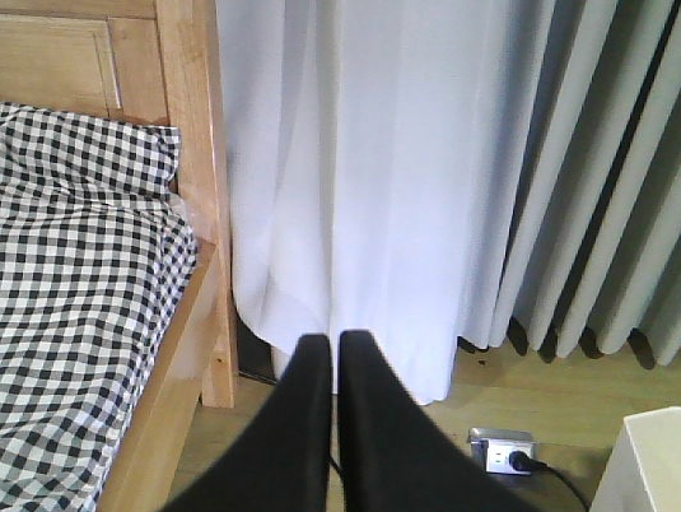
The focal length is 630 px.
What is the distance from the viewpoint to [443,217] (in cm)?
104.6

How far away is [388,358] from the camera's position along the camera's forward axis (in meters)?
1.191

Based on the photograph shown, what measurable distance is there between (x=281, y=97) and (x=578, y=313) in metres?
0.760

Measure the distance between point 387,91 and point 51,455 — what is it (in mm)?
649

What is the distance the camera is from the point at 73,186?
0.856 m

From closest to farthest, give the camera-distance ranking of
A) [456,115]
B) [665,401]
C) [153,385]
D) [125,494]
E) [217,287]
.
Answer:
[125,494], [153,385], [456,115], [217,287], [665,401]

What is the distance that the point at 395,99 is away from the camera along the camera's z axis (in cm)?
95.1

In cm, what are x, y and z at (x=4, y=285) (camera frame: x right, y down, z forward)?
(-37.8, 3.3, 71.6)

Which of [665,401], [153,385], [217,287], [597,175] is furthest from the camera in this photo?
[665,401]

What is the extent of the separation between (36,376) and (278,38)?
1.921 feet

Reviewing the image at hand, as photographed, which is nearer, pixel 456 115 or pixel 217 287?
pixel 456 115

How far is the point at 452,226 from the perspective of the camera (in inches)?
41.46

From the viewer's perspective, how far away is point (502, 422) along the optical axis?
1.291 metres

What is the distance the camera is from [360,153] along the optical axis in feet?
3.180

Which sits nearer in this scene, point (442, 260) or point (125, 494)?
point (125, 494)

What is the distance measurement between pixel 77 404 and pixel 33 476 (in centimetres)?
7.8

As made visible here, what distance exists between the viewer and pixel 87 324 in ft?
2.255

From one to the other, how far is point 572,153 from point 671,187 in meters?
0.181

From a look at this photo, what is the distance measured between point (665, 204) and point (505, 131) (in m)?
0.340

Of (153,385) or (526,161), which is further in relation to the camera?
(526,161)

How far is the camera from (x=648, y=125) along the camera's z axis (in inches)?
41.31

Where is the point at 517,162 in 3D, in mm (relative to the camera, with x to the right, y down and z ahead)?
(310, -164, 1104)

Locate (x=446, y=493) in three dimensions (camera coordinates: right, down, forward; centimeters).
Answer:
(1.1, 2.5, 7.0)
